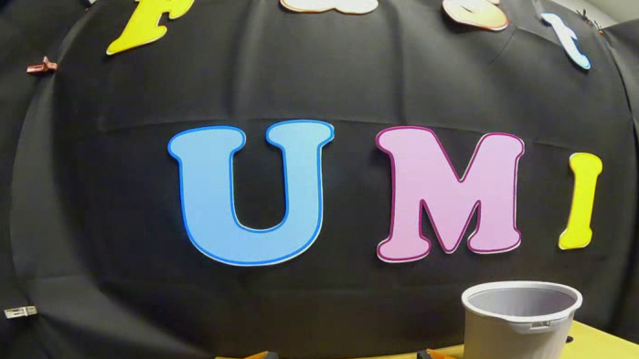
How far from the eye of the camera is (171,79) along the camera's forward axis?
0.520 meters

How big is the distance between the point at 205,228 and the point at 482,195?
1.780 feet

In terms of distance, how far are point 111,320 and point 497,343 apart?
770 mm

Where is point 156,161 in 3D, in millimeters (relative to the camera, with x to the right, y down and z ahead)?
(-317, -52, 511)

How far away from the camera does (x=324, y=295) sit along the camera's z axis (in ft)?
1.710

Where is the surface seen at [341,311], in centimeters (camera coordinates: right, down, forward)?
(4.0, 29.4, 52.2)

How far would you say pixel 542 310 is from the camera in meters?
0.373

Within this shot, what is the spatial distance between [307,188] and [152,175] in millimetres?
309

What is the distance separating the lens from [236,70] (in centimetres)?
52.3

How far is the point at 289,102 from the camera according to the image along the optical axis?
52.5cm

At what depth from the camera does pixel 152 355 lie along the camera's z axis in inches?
18.81

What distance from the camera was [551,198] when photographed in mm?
530

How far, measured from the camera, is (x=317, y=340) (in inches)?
20.62

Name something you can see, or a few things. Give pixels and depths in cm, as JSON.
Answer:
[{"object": "garbage bin", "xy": [520, 327], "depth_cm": 28.3}]

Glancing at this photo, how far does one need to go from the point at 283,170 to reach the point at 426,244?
310 mm
